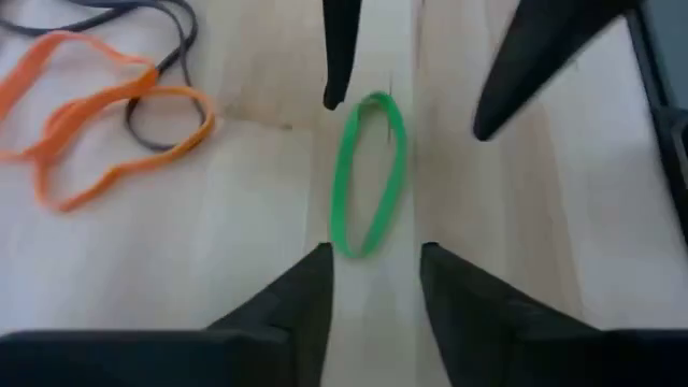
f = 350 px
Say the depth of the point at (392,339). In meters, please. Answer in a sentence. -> The depth is 0.135 meters.
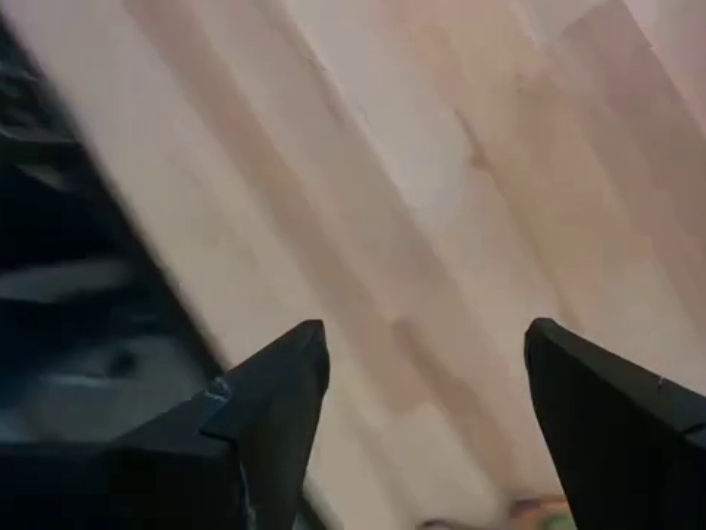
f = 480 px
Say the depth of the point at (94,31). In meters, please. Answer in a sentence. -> The depth is 0.273 meters.
